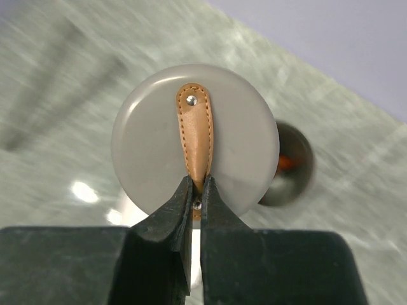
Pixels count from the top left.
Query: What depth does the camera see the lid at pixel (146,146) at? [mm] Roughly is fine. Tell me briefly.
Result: It's roughly 151 millimetres from the lens.
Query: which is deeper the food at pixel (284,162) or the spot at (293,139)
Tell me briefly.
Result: Probably the food at pixel (284,162).
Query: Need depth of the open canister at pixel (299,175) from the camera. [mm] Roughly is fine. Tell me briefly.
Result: It's roughly 336 millimetres from the lens.
